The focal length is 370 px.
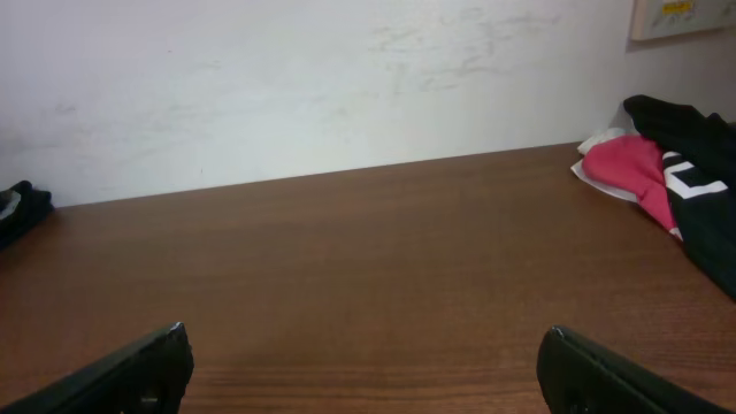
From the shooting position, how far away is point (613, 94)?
0.561 metres

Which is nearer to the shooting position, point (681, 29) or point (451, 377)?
point (451, 377)

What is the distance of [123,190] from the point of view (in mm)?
691

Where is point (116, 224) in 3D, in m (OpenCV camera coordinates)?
(-0.407, 0.032, 0.608)

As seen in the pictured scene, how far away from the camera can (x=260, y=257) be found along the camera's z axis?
17.89 inches

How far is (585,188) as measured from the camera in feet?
1.542

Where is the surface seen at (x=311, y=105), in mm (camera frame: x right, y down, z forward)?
(-85, -160, 595)

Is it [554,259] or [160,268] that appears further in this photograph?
[160,268]

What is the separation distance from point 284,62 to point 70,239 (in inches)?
17.36

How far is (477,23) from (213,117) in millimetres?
434

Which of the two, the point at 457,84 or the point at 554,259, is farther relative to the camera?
the point at 457,84

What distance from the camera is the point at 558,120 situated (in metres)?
0.584

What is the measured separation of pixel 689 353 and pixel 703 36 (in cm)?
49.0

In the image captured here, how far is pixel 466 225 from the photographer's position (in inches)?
17.27

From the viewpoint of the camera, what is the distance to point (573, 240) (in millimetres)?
384

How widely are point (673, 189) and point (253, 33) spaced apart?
56.9cm

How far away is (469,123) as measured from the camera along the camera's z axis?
0.596 metres

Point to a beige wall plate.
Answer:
(681, 17)
